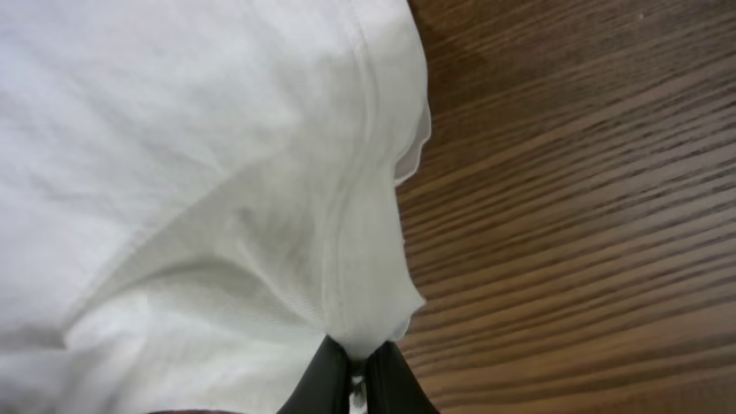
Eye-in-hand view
For this image, determine the depth of pixel (20, 73). Report lengths in mm.
=> 170 millimetres
Pixel (276, 85) — depth? Report lengths in mm.
=> 155 millimetres
How much distance lies between pixel (703, 128) and pixel (66, 78), point to point? Report lengths in mm.
=> 269 millimetres
If I drew a straight line from pixel (20, 73) to pixel (480, 258), how long would it be? Report lengths in mm.
=> 228 millimetres
